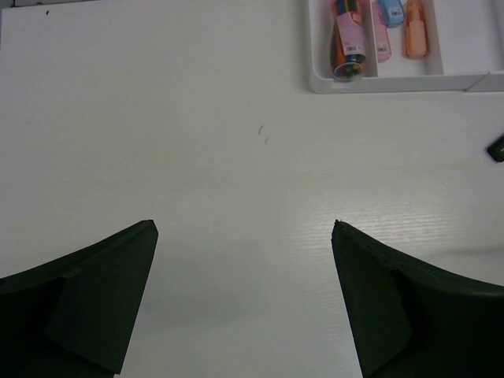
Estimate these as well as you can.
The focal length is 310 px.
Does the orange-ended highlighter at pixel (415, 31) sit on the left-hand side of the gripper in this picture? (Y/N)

N

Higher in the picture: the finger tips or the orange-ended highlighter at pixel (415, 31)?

the orange-ended highlighter at pixel (415, 31)

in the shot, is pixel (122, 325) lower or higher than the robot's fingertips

lower

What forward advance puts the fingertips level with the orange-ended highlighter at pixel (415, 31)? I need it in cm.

33.5 cm

